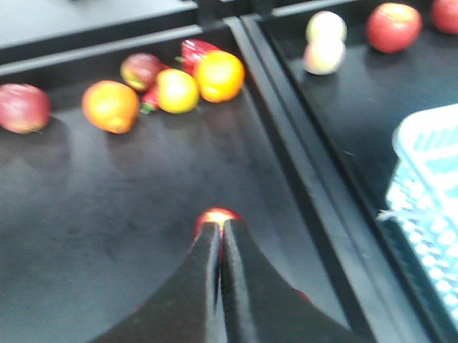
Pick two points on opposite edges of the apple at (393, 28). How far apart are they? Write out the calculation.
Real size ≈ 10.1 cm
Endpoints: (369, 16), (415, 39)
Size in pixels = √((415 - 369)² + (39 - 16)²) = 51 px
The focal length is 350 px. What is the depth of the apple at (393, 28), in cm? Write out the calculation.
Distance = focal length · real size / size in pixels = 350 · 10.1 / 51 = 69.3 cm
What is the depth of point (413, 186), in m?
0.440
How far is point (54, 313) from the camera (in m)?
0.480
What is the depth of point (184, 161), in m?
0.623
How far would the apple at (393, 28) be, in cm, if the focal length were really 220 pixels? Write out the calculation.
Distance = focal length · real size / size in pixels = 220 · 10.1 / 51 = 43.6 cm
